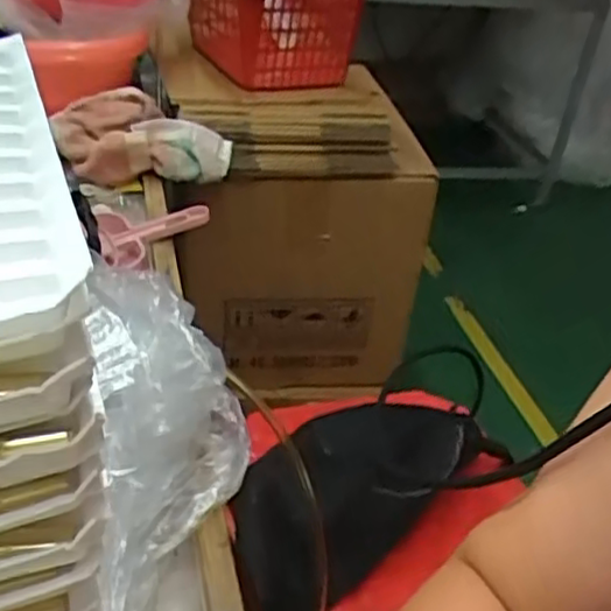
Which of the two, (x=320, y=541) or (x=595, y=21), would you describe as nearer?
(x=320, y=541)

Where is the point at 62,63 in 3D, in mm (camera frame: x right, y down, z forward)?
(-252, -251, 811)

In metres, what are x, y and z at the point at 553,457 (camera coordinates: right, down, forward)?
(0.104, 0.064, 0.335)

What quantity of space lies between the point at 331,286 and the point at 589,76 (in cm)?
135.2

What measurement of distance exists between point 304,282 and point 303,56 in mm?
269

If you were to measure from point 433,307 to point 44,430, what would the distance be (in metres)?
1.722

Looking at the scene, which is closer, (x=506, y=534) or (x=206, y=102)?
(x=506, y=534)

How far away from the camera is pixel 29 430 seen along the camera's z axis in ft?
0.944

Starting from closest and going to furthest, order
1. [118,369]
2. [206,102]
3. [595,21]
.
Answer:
[118,369] < [206,102] < [595,21]

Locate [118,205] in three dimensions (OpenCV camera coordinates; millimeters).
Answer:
(-198, -106, 829)

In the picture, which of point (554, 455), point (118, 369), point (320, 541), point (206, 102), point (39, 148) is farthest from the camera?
point (206, 102)

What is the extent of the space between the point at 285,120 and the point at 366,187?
123mm

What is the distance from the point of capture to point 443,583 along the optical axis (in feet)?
1.209

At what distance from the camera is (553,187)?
235.2 cm

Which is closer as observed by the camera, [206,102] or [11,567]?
[11,567]

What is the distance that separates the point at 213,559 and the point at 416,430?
32.7 centimetres

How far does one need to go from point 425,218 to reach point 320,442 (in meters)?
0.378

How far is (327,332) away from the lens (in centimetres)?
104.8

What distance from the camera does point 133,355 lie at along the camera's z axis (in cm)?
46.9

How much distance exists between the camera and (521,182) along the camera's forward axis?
2.283 metres

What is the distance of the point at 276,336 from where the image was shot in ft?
3.393

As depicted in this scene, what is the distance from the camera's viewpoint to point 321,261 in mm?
973

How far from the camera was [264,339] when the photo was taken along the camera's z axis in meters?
1.035
